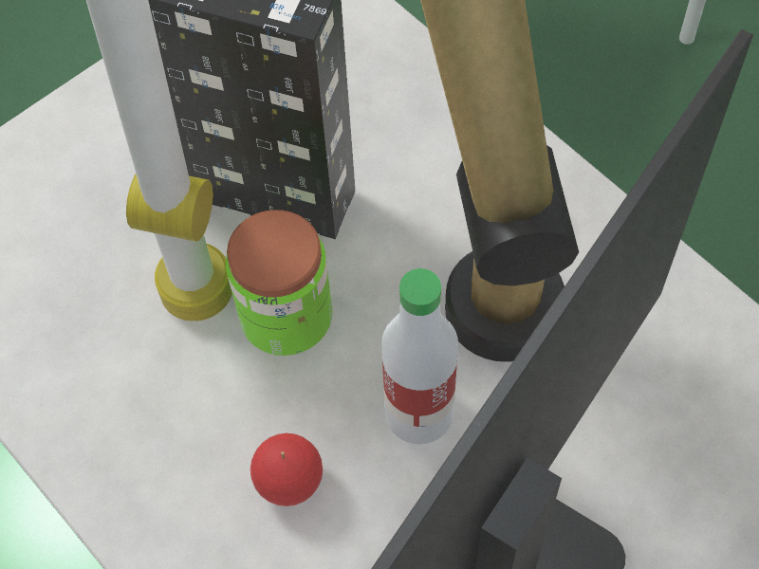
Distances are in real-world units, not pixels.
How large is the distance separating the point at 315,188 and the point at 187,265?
13.3 cm

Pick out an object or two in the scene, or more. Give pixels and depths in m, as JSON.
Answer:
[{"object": "bottle", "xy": [419, 362], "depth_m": 0.981}]

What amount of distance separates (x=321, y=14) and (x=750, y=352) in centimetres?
49.2

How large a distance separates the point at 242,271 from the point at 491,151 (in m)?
0.268

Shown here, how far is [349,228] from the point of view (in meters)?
1.220

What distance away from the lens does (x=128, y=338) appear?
3.837 feet

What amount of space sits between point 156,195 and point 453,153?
35.1 cm

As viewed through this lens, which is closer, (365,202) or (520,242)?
(520,242)

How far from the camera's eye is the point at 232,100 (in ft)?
3.496

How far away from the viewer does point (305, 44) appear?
3.167 ft

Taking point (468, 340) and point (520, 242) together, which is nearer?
point (520, 242)

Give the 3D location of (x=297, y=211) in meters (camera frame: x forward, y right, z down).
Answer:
(1.190, -0.076, -0.068)

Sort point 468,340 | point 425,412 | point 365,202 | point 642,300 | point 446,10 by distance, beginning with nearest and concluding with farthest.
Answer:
point 446,10 < point 642,300 < point 425,412 < point 468,340 < point 365,202

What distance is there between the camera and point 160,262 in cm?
116.7

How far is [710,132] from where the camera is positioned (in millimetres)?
796

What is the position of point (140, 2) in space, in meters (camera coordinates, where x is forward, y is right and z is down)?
(0.849, -0.158, -0.186)

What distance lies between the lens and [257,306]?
1.073 meters

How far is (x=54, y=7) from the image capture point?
2.465 meters
